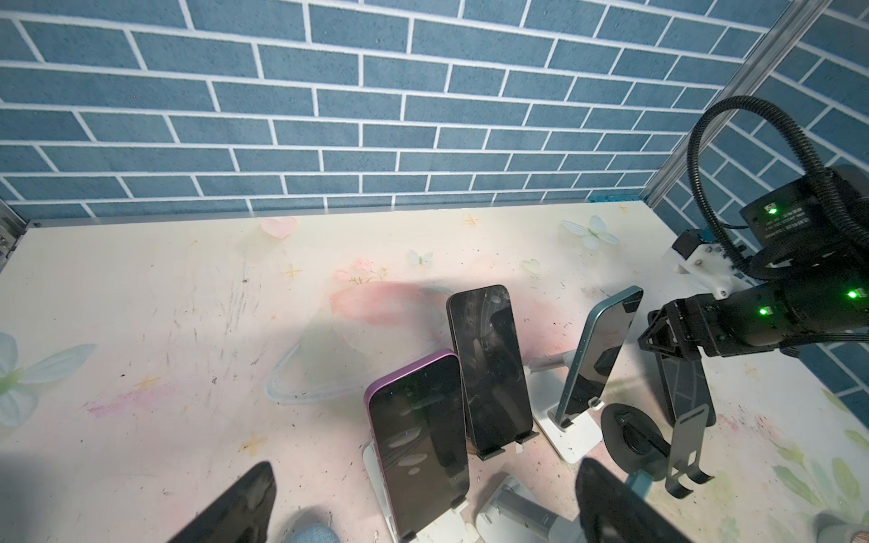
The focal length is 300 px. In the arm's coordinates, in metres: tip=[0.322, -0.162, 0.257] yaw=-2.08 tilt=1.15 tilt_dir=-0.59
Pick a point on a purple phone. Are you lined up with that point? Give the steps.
Purple phone: at (412, 400)
Spot straight below the gripper: (372, 532)
Gap right in the image ≈ 0.012 m
Gap up in the image ≈ 0.059 m
Image right, in the arm's axes = (cos(yaw), sin(yaw)) = (cos(-2.08), sin(-2.08)) = (-0.487, -0.873)
Image up, in the arm's axes = (-sin(yaw), cos(yaw)) = (0.873, -0.487)
Move = gap right * image right + gap up * image up = 0.012 * (-0.487, -0.873) + 0.059 * (0.873, -0.487) = (0.046, -0.039) m
Target = tip + move = (0.322, -0.162) + (0.046, -0.039) = (0.368, -0.201) m
Distance to move = sqrt(0.046^2 + (-0.039)^2) = 0.060 m
Lined up (within 0.02 m)? 0.060 >= 0.02, so no
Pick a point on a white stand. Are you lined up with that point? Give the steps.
White stand: at (575, 440)
Spot straight below the gripper: (372, 532)
Gap right in the image ≈ 0.233 m
Gap up in the image ≈ 0.084 m
Image right, in the arm's axes = (cos(yaw), sin(yaw)) = (cos(-2.08), sin(-2.08)) = (-0.487, -0.873)
Image up, in the arm's axes = (-sin(yaw), cos(yaw)) = (0.873, -0.487)
Move = gap right * image right + gap up * image up = 0.233 * (-0.487, -0.873) + 0.084 * (0.873, -0.487) = (-0.040, -0.244) m
Target = tip + move = (0.322, -0.162) + (-0.040, -0.244) = (0.282, -0.406) m
Distance to move = sqrt((-0.040)^2 + (-0.244)^2) = 0.247 m
Lined up (within 0.02 m)? 0.247 >= 0.02, so no
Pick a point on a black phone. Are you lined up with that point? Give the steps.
Black phone: at (499, 419)
Spot straight below the gripper: (372, 532)
Gap right in the image ≈ 0.114 m
Gap up in the image ≈ 0.082 m
Image right, in the arm's axes = (cos(yaw), sin(yaw)) = (cos(-2.08), sin(-2.08)) = (-0.487, -0.873)
Image up, in the arm's axes = (-sin(yaw), cos(yaw)) = (0.873, -0.487)
Move = gap right * image right + gap up * image up = 0.114 * (-0.487, -0.873) + 0.082 * (0.873, -0.487) = (0.016, -0.139) m
Target = tip + move = (0.322, -0.162) + (0.016, -0.139) = (0.338, -0.301) m
Distance to move = sqrt(0.016^2 + (-0.139)^2) = 0.140 m
Lined up (within 0.02 m)? 0.140 >= 0.02, so no
